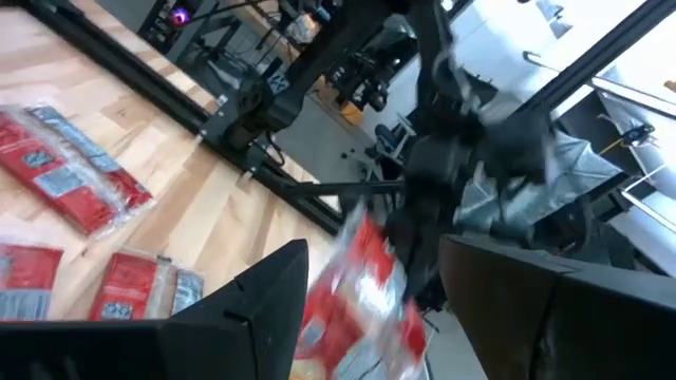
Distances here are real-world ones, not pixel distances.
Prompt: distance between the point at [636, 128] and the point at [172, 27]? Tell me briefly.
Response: Around 513.3cm, point to point.

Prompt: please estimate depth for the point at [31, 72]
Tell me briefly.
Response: 45.4cm from the camera.

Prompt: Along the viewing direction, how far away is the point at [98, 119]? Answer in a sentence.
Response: I'd say 48.6cm.

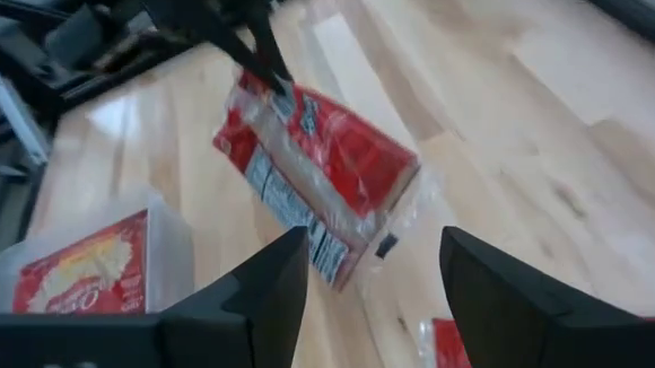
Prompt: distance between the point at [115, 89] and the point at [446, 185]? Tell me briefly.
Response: Around 58.2cm, point to point.

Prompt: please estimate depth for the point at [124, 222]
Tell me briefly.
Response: 35.6cm from the camera.

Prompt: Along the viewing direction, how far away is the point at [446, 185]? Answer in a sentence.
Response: I'd say 31.9cm.

